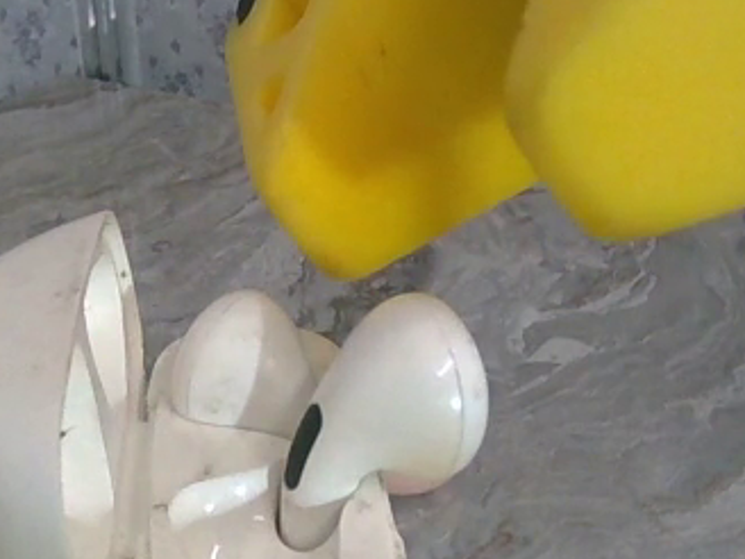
Horizontally in the image, the charging case @ <39, 466> is, relative to the white earbud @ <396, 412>, to the left.
In the photo, the white earbud appears, relative to the lid, more to the right.
